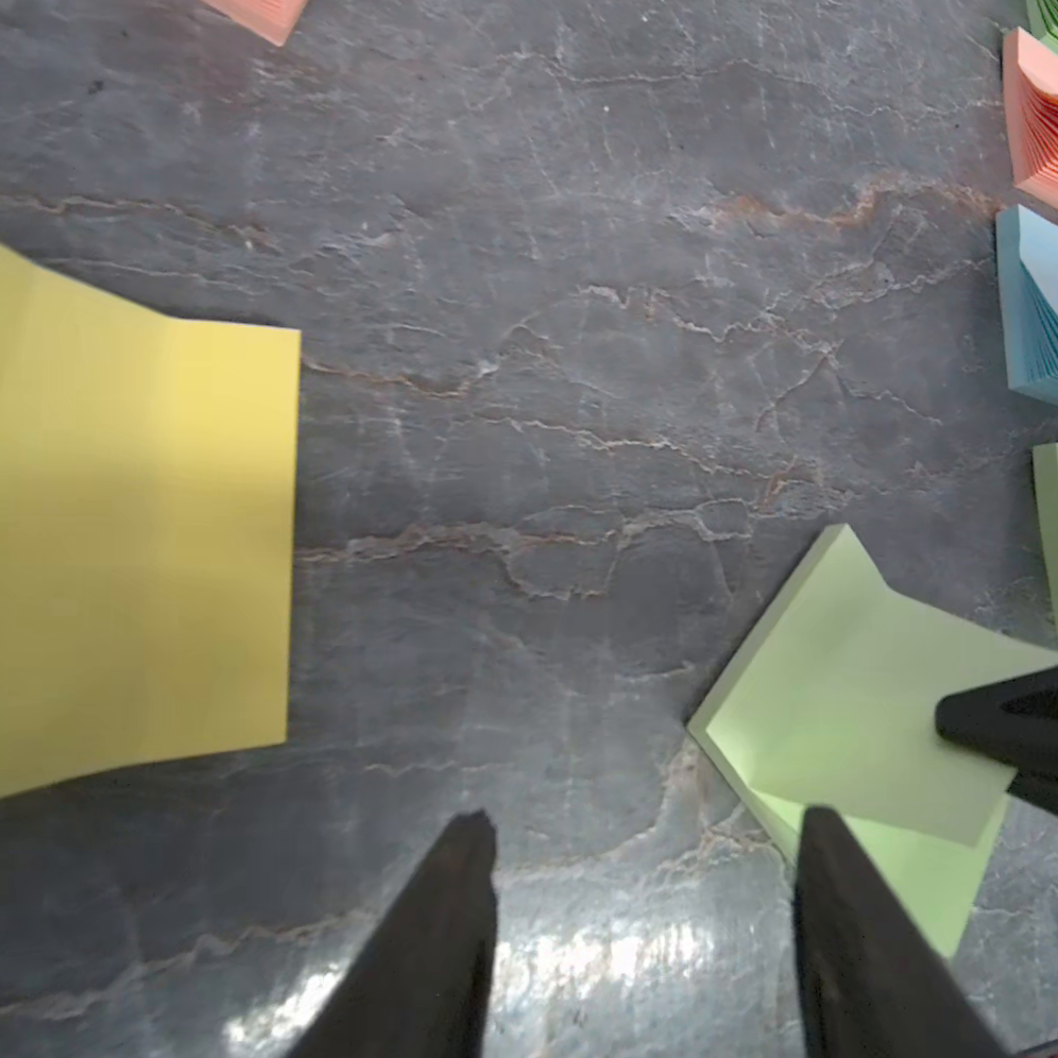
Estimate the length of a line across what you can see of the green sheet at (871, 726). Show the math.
True size: about 7.1 cm
Opposite edges: (741, 647), (1005, 807)
Size in pixels = sqrt((1005 - 741)^2 + (807 - 647)^2) = 309 px
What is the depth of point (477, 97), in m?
0.19
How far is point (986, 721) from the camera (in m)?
0.15
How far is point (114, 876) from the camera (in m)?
0.13
